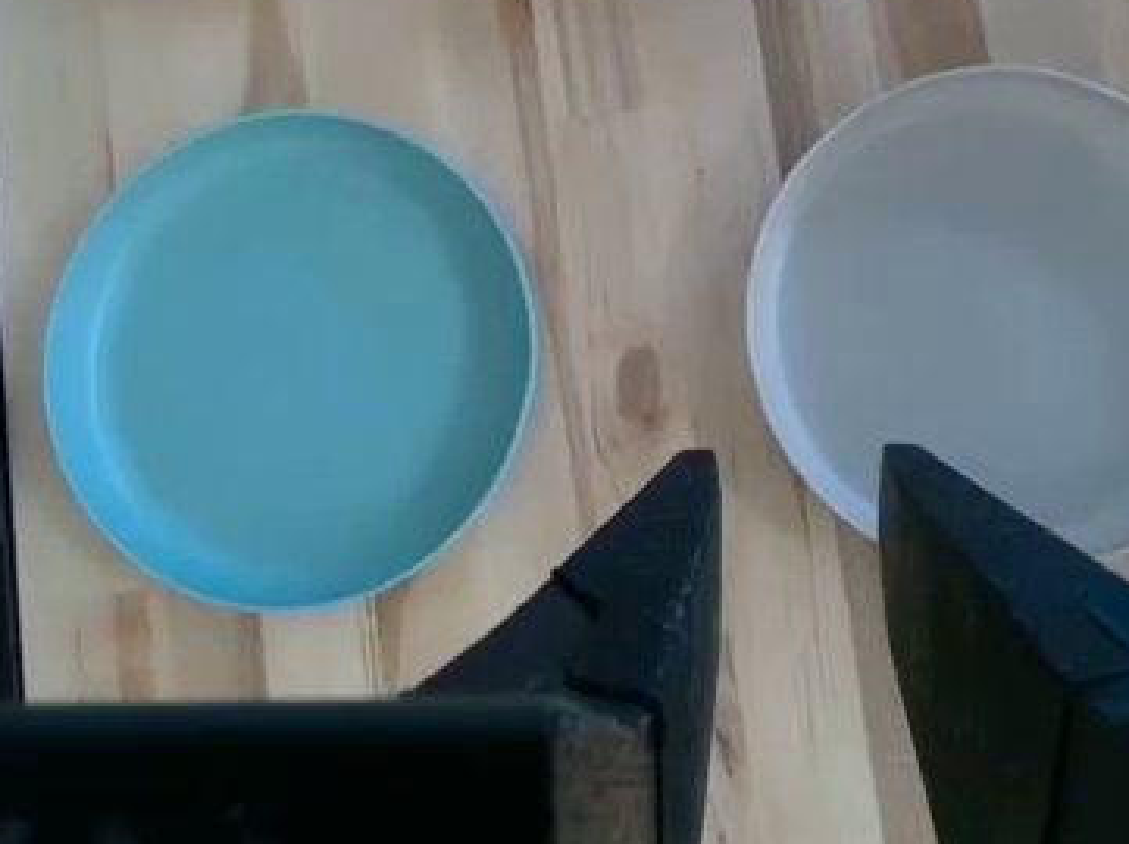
I'm wondering whether the teal plate at (x=289, y=354) is less wide than 29 centimeters.

yes

Q: distance between the teal plate at (x=289, y=354) and the grey plate at (x=1008, y=314) (centimetres)? Reply in plain English.

Approximately 27.7 centimeters.

